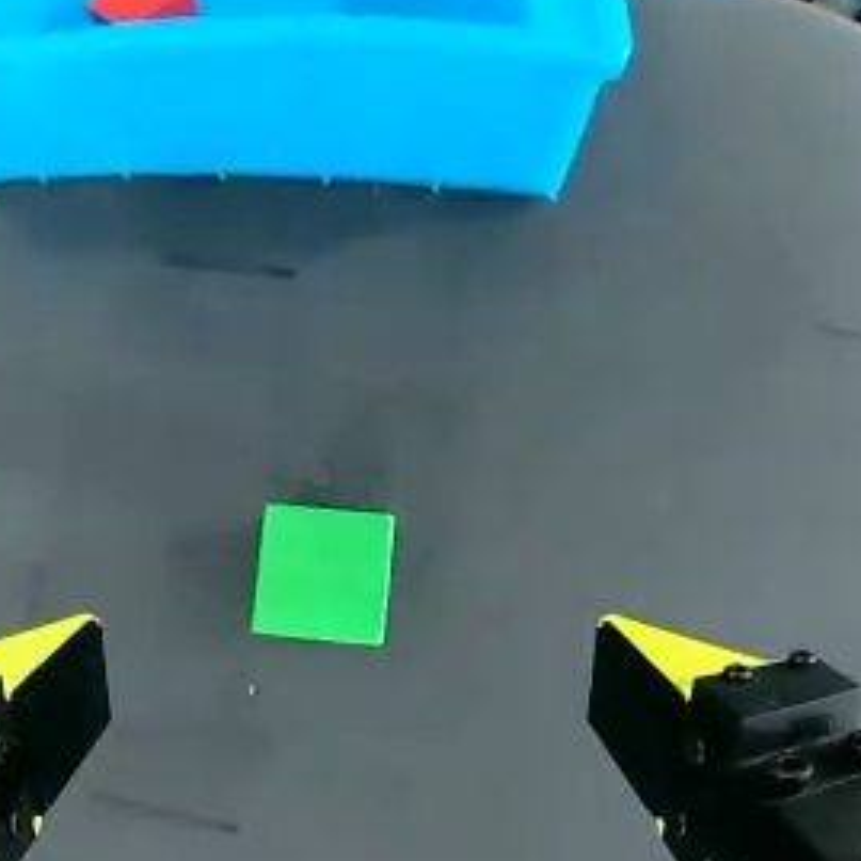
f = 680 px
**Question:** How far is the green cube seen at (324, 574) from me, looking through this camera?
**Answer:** Approximately 140 millimetres.

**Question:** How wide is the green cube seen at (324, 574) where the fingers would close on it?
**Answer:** Approximately 29 millimetres.

